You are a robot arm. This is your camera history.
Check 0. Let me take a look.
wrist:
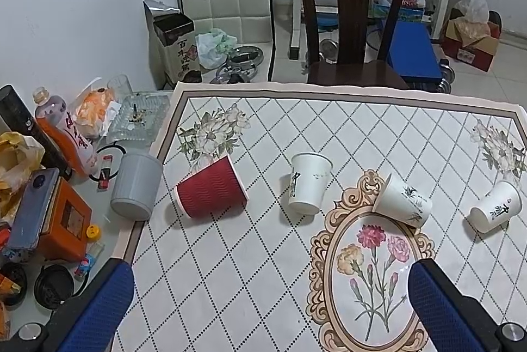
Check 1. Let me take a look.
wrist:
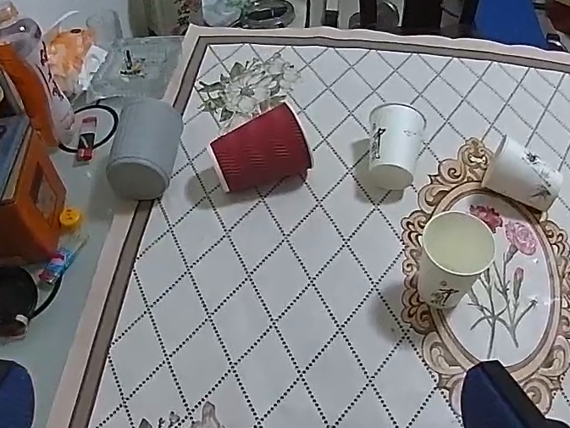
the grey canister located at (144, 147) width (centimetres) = 8
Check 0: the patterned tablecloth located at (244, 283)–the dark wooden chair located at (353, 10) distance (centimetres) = 110
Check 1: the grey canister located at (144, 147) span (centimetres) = 13
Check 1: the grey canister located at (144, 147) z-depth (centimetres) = 61
